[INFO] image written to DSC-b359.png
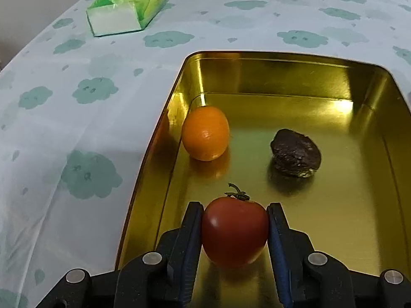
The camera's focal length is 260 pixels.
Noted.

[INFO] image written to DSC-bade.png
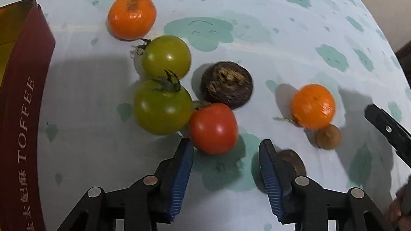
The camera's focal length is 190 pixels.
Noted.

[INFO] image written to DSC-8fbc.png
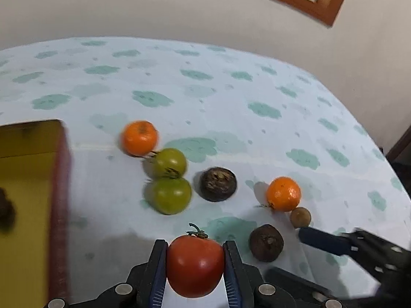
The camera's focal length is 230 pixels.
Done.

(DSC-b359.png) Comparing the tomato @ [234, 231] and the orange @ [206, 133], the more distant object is the orange.
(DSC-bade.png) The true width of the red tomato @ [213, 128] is 0.031 metres.
